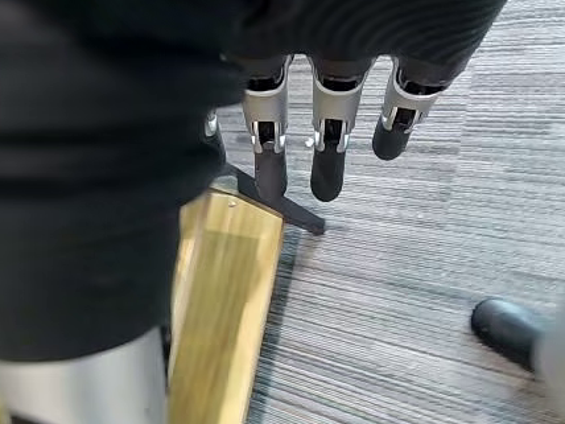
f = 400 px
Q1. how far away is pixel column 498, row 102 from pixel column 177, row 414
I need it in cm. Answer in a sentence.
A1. They're about 63.4 centimeters apart.

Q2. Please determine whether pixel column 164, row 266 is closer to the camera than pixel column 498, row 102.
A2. yes

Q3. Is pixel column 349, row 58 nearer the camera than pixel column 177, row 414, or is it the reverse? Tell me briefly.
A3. Pixel column 349, row 58, by the look of it.

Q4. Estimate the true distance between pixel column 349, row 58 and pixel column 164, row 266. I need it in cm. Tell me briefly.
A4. About 5.3 centimeters apart.

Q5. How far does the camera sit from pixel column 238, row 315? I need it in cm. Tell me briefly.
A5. 56.3 centimeters, roughly.

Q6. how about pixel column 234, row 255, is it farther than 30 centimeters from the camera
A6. yes

